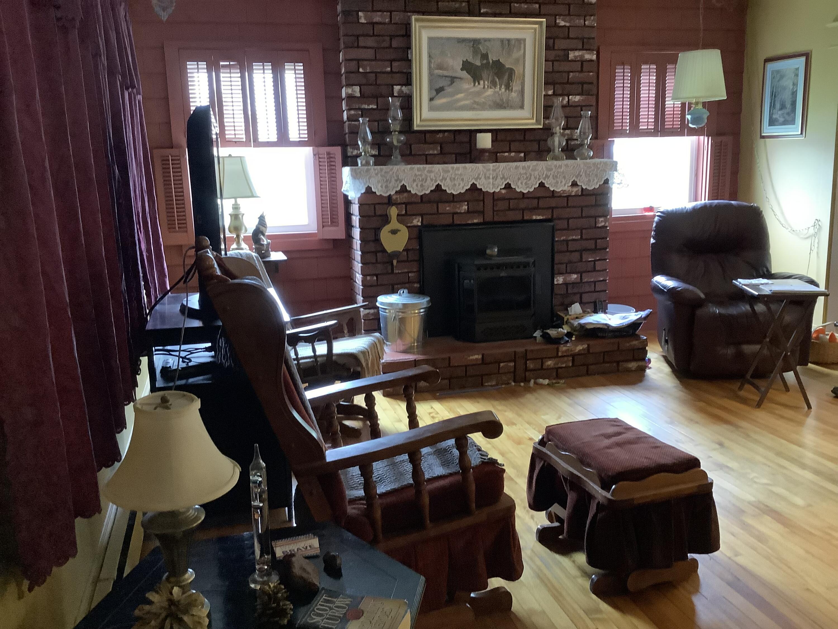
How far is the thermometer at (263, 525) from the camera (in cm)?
142.5
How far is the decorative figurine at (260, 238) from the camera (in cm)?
493.9
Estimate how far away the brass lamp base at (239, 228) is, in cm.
473.3
